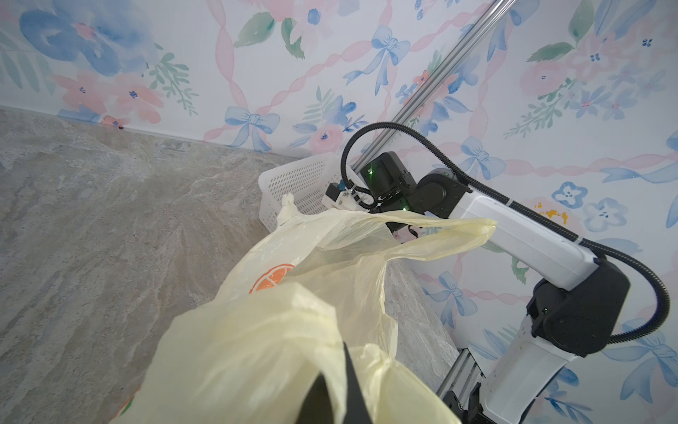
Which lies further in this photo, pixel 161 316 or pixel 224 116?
pixel 224 116

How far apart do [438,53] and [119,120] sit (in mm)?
841

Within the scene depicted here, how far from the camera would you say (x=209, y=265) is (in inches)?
16.28

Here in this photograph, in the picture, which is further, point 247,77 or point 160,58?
point 247,77

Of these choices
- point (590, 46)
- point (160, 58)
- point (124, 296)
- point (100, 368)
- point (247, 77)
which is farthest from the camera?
point (590, 46)

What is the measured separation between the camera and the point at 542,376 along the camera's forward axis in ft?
1.219

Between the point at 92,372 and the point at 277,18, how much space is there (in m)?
0.586

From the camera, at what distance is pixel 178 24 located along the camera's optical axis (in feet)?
1.312

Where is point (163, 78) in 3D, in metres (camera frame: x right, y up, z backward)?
(-0.324, 0.243, -0.449)

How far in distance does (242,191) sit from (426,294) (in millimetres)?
692

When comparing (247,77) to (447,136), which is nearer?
(247,77)

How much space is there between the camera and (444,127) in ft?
2.588

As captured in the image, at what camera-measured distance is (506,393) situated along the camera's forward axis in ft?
1.332

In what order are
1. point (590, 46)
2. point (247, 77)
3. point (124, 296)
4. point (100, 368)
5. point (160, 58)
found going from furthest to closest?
point (590, 46) → point (247, 77) → point (160, 58) → point (124, 296) → point (100, 368)

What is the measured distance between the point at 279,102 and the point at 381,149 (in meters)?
0.464

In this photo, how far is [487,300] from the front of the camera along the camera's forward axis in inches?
28.46

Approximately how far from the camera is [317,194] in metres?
0.715

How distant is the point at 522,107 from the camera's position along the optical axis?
2.152ft

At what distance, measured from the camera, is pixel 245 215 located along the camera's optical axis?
521mm

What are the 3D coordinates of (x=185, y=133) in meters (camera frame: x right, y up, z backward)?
(-0.345, 0.180, -0.550)

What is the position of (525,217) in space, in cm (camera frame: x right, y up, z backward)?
(28.1, -0.2, -34.8)

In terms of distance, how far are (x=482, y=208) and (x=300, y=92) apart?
499 millimetres

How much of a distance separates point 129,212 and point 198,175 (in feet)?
0.485
